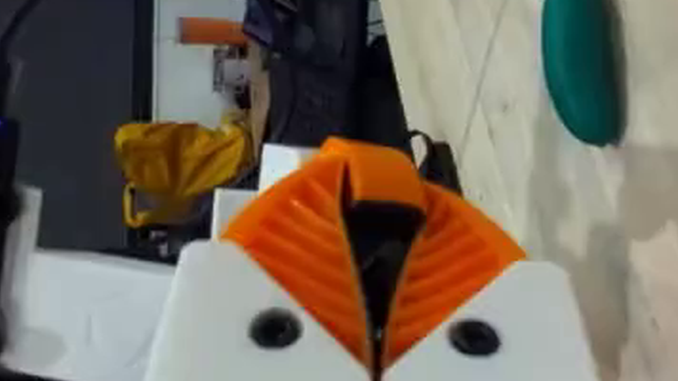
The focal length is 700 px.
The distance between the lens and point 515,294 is 15 centimeters.
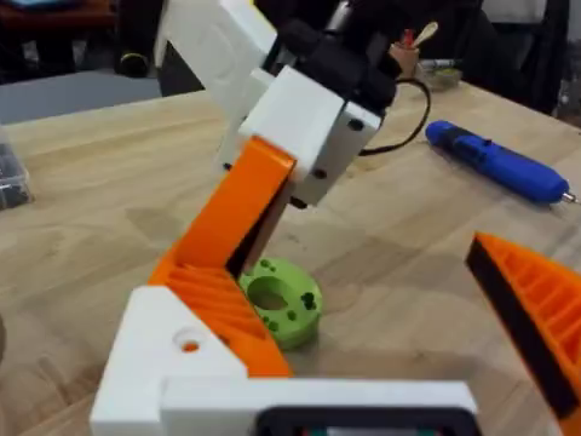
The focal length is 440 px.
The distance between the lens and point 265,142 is 18 centimeters.
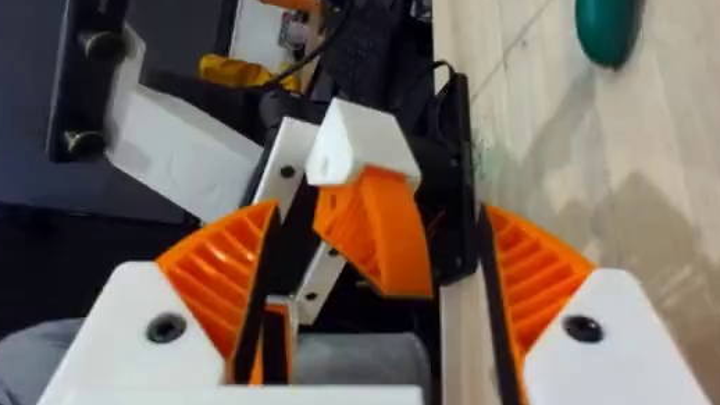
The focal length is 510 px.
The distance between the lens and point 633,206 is 28 centimeters.
